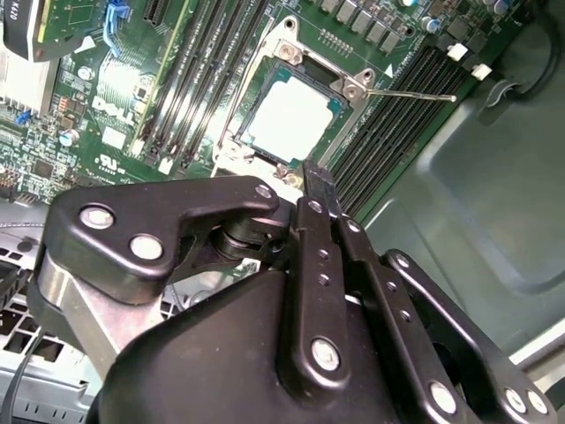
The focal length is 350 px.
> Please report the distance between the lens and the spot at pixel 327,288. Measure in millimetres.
About 82 millimetres from the camera.
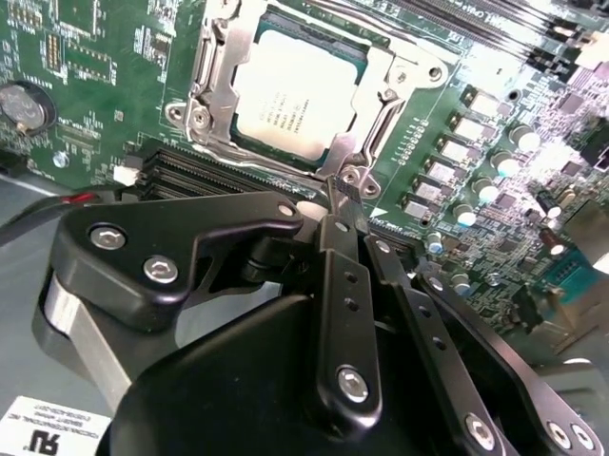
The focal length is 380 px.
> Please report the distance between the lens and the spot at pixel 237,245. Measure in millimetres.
About 108 millimetres from the camera.
